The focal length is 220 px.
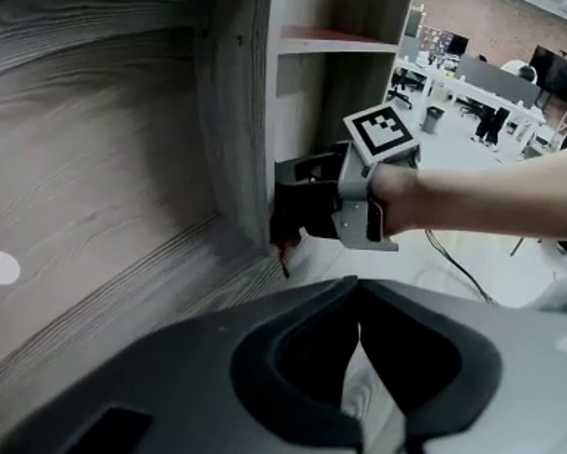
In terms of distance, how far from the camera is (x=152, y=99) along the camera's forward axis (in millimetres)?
217

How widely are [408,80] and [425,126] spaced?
39.29 inches

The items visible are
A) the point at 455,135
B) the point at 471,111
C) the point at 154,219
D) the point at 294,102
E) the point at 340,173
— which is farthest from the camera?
the point at 471,111

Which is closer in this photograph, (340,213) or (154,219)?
(340,213)

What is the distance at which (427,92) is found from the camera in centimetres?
167.0

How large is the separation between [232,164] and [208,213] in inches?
5.83

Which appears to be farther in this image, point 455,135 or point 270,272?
point 455,135

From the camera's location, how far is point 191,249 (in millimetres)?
354

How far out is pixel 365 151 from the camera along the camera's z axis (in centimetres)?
19.9

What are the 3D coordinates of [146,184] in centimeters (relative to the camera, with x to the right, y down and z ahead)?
(-17.6, -4.6, 27.8)

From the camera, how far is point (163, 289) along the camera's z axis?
0.315 m

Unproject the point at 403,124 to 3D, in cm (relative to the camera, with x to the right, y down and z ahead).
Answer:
(12.4, -10.5, 19.3)

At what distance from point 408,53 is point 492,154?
1.712 metres

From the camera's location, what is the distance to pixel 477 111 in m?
2.643

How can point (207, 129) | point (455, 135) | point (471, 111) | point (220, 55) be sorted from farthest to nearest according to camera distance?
point (471, 111)
point (455, 135)
point (207, 129)
point (220, 55)

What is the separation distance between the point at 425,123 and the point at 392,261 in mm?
2675

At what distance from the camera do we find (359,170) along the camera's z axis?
0.661ft

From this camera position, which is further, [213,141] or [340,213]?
[213,141]

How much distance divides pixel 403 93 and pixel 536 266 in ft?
9.326

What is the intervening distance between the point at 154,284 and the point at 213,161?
0.621 feet

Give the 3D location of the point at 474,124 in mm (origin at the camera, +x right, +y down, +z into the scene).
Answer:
(2963, -1504, 2391)

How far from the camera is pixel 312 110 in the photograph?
406 mm

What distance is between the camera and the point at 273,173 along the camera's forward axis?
0.233 meters
